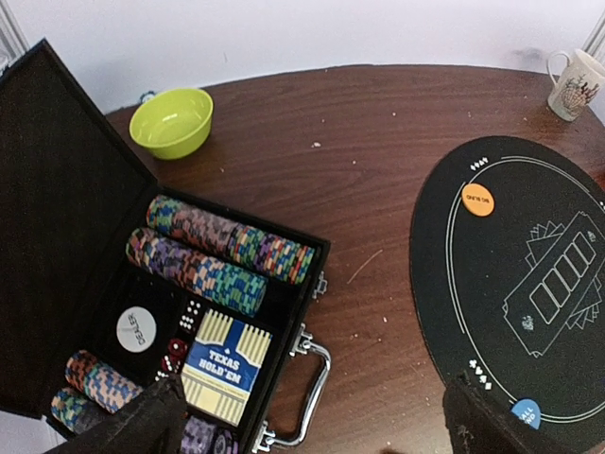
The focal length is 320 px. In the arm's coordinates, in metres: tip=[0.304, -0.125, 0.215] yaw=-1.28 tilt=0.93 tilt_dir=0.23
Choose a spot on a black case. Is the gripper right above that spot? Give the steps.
Black case: pixel (77, 189)
Where the gripper would land: (300, 394)
Offset right in the image ~ -0.223 m
Offset up in the image ~ 0.160 m
Image right, in the arm's axes = (cos(yaw), sin(yaw)) = (cos(-1.28), sin(-1.28)) = (0.287, -0.958)
Image up, in the arm's axes = (-sin(yaw), cos(yaw)) = (0.958, 0.287)
Move = offset right * image right + offset up * image up = -0.223 * (0.287, -0.958) + 0.160 * (0.958, 0.287) = (0.089, 0.260) m
Goal = tip + move = (0.304, -0.125) + (0.089, 0.260) = (0.393, 0.135) m
Distance to move = sqrt(0.089**2 + 0.260**2) = 0.275 m
Lined up (within 0.02 m)? 0.275 >= 0.02, so no
